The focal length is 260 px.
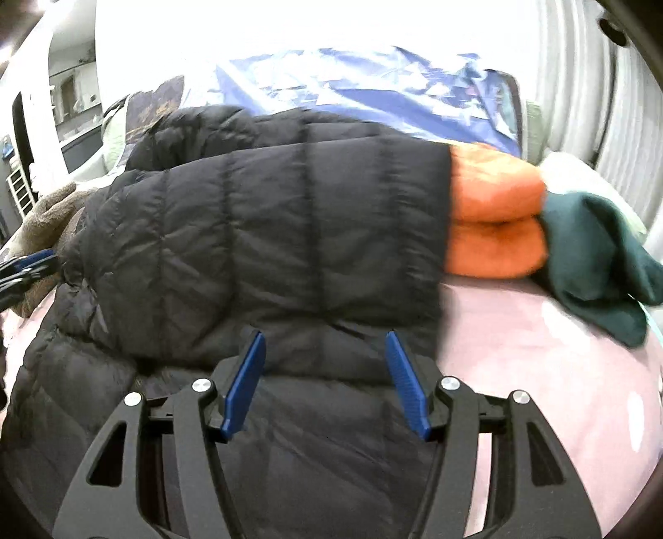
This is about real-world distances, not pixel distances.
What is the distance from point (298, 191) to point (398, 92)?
0.923m

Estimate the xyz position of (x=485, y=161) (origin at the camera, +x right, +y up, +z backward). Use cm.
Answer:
(18.1, 12.6, -23.5)

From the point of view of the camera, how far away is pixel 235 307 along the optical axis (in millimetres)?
164

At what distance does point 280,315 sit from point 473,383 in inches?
6.01

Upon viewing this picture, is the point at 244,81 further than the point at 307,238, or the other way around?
the point at 244,81

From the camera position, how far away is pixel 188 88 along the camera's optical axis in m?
0.840

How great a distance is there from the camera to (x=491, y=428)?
0.193 feet

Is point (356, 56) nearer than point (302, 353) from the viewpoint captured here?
No

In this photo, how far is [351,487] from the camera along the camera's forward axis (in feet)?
0.333

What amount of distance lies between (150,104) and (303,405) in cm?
151.1

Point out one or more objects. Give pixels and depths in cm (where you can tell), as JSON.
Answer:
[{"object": "folded orange garment", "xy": [495, 220], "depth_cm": 23.2}, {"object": "dark green garment", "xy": [596, 265]}, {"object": "pink sheet", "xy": [518, 352], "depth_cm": 17.4}]

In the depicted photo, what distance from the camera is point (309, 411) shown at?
137mm

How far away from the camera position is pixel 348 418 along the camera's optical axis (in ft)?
0.438

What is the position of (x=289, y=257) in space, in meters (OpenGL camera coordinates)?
(-0.025, 0.009, -0.163)

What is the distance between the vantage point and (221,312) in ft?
0.537

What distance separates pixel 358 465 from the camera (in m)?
0.111

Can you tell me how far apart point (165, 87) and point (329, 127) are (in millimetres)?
1317

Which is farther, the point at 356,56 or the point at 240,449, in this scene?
the point at 356,56
